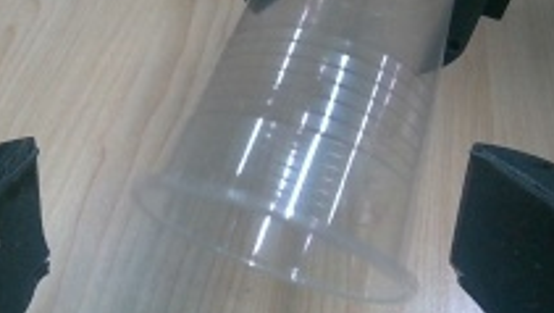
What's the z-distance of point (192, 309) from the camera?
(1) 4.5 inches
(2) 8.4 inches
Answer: (2) 8.4 inches
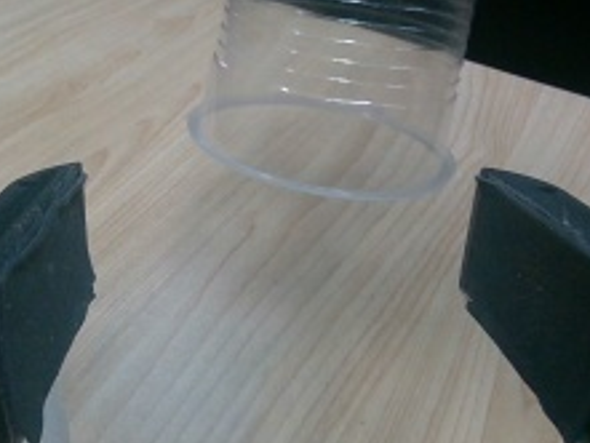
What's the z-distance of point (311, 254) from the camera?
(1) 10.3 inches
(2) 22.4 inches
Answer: (1) 10.3 inches
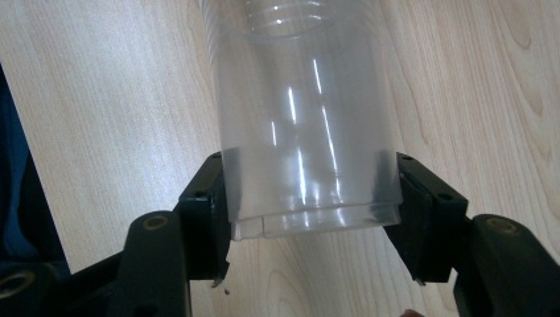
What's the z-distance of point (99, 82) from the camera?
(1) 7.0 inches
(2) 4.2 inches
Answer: (1) 7.0 inches
